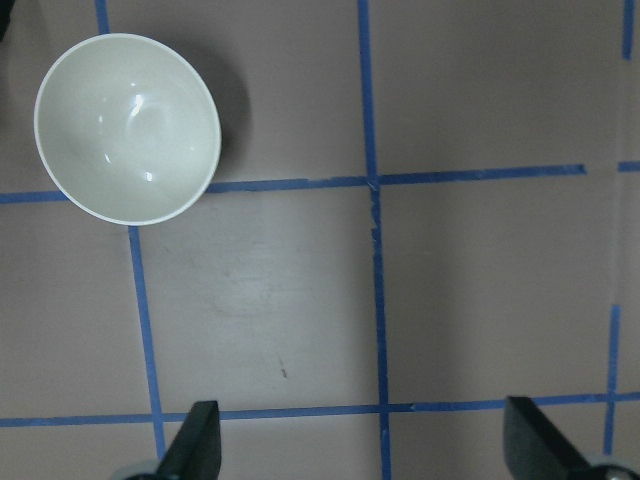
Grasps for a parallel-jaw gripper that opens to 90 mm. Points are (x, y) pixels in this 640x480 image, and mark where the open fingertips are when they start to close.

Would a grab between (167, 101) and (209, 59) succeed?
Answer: Yes

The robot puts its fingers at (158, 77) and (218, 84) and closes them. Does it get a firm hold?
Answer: No

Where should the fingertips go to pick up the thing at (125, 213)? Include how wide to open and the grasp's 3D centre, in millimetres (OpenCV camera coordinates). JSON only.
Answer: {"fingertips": [[64, 200], [118, 162]], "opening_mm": 61, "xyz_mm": [-207, -54, 414]}

